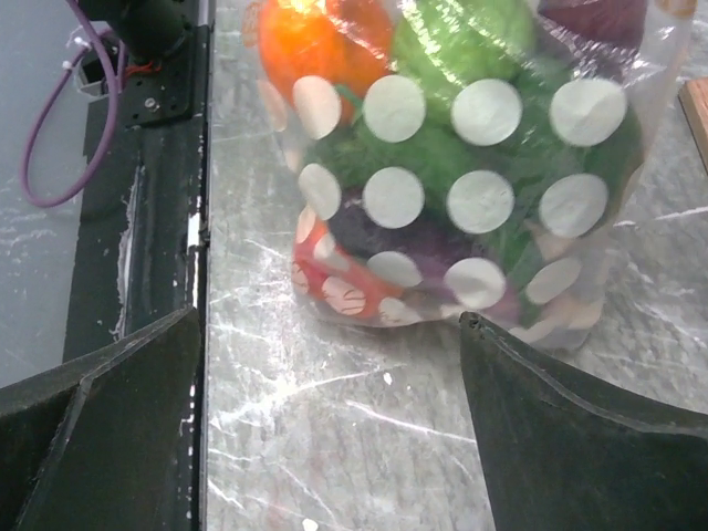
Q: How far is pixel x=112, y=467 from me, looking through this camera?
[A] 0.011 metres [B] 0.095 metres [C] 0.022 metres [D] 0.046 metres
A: B
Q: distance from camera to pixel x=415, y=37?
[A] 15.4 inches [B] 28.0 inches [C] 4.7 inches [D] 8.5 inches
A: D
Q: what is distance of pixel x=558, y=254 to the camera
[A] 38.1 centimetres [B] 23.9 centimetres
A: B
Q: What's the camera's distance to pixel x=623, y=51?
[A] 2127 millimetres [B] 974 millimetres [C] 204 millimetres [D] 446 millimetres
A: C
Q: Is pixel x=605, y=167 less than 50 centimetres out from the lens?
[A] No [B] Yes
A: B
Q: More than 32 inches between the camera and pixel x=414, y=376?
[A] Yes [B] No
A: B
